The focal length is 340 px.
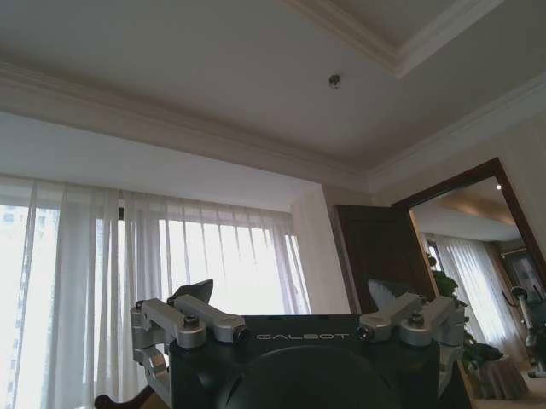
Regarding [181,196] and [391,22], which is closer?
[391,22]

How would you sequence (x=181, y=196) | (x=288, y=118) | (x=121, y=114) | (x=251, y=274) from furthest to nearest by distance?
(x=251, y=274)
(x=181, y=196)
(x=288, y=118)
(x=121, y=114)

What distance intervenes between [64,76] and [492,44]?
7.545 feet

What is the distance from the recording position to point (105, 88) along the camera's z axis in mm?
1796

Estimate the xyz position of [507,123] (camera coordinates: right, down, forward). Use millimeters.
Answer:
(1661, -594, 2394)

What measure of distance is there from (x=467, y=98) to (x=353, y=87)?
90.1 cm

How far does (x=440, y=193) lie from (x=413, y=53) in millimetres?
1228

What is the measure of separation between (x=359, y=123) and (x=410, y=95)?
0.382 metres

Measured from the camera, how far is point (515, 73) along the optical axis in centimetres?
215.2

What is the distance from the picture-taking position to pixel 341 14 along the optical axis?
1.687 metres

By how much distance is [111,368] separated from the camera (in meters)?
2.131

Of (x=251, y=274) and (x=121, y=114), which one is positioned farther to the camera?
(x=251, y=274)

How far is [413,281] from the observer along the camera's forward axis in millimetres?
2633

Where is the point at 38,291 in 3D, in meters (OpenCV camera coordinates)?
(-1.436, 0.518, 2.041)

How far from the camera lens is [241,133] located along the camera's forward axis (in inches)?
92.58

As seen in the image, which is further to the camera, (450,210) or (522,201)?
(450,210)

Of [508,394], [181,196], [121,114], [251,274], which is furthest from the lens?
[508,394]

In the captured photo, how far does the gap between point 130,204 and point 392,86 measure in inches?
81.98

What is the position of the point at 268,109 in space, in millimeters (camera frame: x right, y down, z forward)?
(-39, -628, 2165)

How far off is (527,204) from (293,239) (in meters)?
2.040

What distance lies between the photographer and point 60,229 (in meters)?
2.248

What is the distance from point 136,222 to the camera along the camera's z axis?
2.621 m

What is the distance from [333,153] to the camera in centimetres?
286.4
